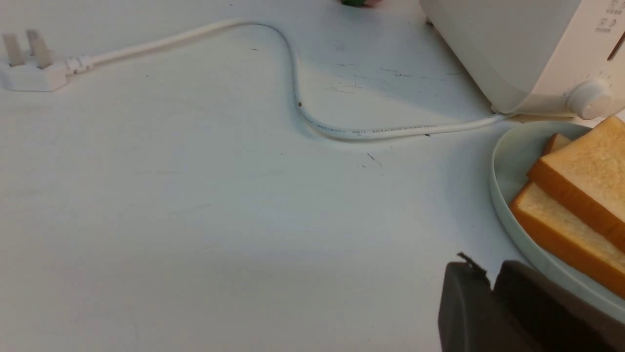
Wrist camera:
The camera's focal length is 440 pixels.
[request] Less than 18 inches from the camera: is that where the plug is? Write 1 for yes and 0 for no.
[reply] 1
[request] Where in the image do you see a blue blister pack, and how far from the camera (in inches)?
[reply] I'd need a view that shows the blue blister pack, and this one doesn't.
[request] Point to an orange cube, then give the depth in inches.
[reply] I can't answer that: there isn't an orange cube in the photo.
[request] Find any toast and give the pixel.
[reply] (586, 176)
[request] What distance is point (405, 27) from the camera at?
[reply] 18.9 inches
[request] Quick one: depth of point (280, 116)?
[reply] 12.5 inches
